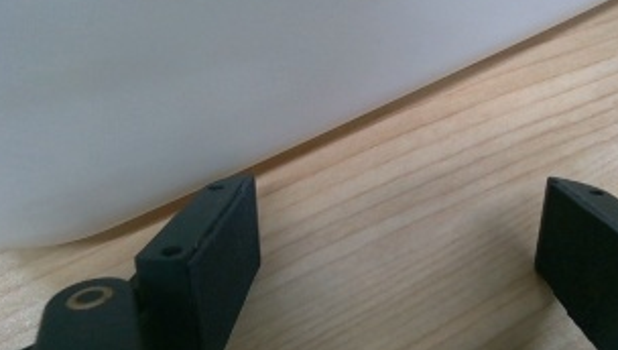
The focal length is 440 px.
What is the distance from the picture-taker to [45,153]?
0.08 m

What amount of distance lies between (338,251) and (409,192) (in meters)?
0.03

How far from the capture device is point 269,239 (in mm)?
112

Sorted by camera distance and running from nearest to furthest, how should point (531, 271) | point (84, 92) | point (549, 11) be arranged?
point (84, 92)
point (531, 271)
point (549, 11)

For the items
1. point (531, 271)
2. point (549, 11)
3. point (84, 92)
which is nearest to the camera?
point (84, 92)

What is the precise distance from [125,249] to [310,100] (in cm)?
5.7

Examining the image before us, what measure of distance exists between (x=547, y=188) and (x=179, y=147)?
0.245ft

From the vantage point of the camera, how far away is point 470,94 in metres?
0.13

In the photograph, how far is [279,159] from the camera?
4.89 inches

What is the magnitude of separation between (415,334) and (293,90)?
0.06m

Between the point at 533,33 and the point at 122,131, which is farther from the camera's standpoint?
the point at 533,33

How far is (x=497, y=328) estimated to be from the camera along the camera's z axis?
0.10 metres

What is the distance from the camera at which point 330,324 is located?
99 millimetres

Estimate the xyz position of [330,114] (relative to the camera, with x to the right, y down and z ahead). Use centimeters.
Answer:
(0.6, -1.6, 11.6)

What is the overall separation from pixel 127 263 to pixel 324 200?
0.164 ft

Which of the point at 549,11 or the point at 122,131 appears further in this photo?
the point at 549,11

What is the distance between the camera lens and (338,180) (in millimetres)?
119

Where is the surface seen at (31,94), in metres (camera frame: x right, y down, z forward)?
(-0.043, -0.013, 0.074)

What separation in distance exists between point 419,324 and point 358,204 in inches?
1.32

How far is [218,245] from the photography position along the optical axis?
0.236 ft

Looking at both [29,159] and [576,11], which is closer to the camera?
[29,159]

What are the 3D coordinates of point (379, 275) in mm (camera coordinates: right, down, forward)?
(17, 24, 104)

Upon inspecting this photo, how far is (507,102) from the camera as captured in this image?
12.6cm
